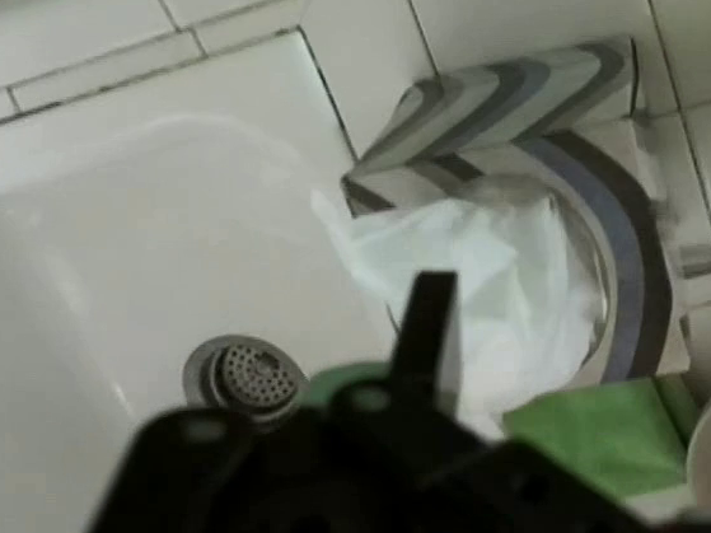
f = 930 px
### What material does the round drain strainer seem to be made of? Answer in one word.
Metal

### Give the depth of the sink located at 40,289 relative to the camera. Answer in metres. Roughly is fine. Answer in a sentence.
Along the camera's viewing axis, the sink located at 40,289 is 0.81 m out.

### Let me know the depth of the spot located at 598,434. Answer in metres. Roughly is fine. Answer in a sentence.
The camera sees the spot located at 598,434 at a depth of 0.51 m.

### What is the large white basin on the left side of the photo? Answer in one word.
Sink

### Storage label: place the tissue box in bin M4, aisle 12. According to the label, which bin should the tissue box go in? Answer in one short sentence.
The tissue box should go in bin M4.

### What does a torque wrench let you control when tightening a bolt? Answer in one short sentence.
It lets you control how much twisting force is applied to the bolt.

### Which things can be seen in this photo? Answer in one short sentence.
There is a white sink with a drain, a striped tissue box with a white tissue, a green item, white tiles and a dark gripper.

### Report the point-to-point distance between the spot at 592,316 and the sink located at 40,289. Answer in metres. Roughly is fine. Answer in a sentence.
distance from the spot at 592,316 to the sink located at 40,289 is roughly 0.57 m

